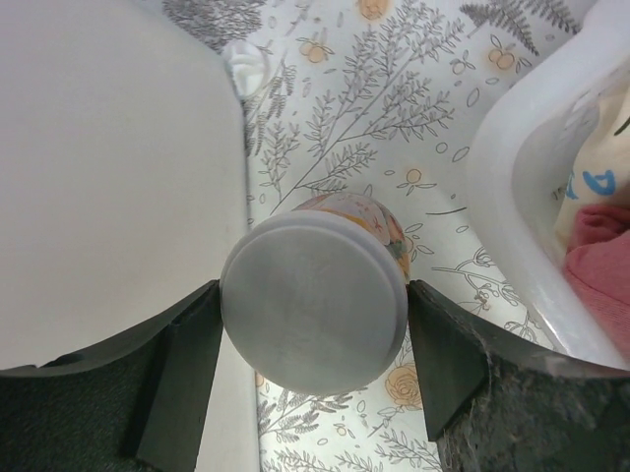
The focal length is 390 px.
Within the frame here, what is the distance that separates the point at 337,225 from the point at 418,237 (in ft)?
0.408

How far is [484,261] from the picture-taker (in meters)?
0.222

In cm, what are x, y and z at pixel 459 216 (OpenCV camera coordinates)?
(8.2, -1.4, 22.4)

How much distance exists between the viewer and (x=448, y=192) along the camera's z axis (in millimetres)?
225

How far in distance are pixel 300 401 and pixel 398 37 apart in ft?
0.792

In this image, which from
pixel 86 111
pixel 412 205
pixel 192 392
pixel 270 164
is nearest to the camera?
pixel 192 392

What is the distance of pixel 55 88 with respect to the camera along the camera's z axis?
0.394 feet

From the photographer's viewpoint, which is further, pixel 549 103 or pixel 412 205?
pixel 412 205

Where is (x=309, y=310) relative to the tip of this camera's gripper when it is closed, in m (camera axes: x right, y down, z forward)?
(-0.002, 0.004, -0.024)

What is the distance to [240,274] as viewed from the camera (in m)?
0.130

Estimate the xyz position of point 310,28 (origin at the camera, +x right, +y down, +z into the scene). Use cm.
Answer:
(-0.5, -13.4, 24.0)

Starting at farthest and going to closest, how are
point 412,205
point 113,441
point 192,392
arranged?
point 412,205
point 192,392
point 113,441

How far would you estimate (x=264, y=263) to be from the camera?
0.416ft

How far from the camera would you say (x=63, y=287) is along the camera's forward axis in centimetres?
12.4

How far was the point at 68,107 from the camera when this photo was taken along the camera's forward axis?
0.125 meters

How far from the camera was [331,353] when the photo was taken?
12.8cm

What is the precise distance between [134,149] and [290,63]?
132mm

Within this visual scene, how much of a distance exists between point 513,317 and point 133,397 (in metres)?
0.208

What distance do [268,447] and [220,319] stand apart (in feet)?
0.589

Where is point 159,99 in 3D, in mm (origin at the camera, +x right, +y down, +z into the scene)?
(-70, -62, 169)

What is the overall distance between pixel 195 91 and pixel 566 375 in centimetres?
19.7

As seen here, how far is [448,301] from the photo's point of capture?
4.62 inches

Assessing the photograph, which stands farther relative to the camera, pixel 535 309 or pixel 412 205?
pixel 412 205

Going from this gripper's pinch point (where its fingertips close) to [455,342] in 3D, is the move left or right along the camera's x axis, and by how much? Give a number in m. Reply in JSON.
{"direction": "right", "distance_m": 0.034}

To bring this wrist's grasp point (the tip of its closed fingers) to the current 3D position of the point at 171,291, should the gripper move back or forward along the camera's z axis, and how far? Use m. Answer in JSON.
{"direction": "forward", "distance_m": 0.028}

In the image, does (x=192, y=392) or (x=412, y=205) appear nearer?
(x=192, y=392)

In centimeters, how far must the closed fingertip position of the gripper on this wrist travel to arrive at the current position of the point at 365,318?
3.2
